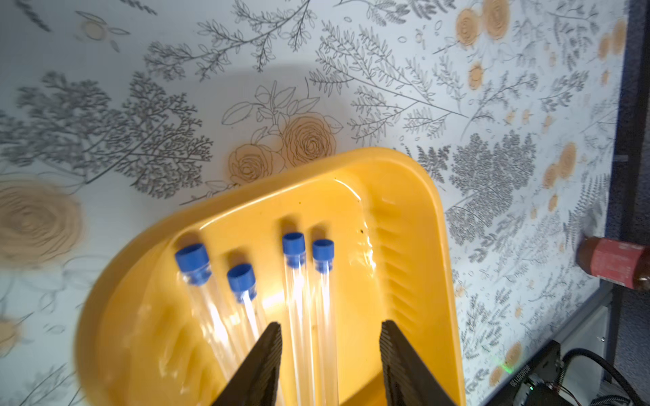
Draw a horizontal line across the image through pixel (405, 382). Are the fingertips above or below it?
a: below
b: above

b

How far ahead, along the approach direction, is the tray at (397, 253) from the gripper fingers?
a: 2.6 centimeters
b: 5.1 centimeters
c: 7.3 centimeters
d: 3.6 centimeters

c

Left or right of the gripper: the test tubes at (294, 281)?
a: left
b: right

a

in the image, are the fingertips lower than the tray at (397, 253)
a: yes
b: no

a

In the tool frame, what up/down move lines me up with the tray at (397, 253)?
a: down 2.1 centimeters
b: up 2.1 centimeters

a

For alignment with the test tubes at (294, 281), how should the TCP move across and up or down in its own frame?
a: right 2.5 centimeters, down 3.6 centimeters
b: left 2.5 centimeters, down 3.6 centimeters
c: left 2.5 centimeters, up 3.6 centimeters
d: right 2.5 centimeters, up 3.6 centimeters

b

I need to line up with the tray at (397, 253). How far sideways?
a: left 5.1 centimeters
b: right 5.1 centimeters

b

